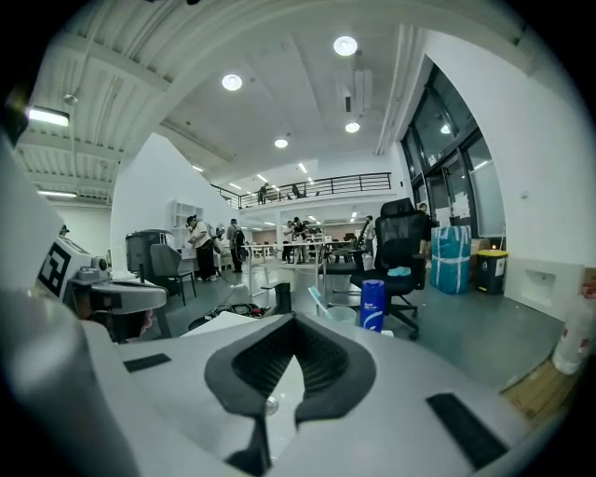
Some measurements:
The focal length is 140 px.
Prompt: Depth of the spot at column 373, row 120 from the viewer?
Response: Approx. 375 centimetres.

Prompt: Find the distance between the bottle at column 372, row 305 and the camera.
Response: Approx. 28 centimetres.

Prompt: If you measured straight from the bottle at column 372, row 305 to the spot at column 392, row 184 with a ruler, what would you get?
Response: Approx. 632 centimetres.

